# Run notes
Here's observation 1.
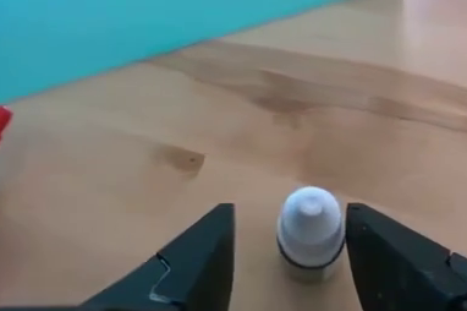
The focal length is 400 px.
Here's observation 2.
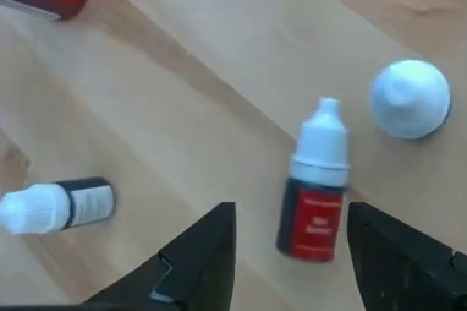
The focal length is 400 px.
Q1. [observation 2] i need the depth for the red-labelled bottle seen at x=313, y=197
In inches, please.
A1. The red-labelled bottle seen at x=313, y=197 appears at a camera distance of 4.5 in.

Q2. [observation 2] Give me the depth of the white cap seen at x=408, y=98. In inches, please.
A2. Measured from the camera, the white cap seen at x=408, y=98 is 3.9 in away.

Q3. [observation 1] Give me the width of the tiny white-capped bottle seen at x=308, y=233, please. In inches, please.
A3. The physical width of the tiny white-capped bottle seen at x=308, y=233 comes out to 0.8 in.

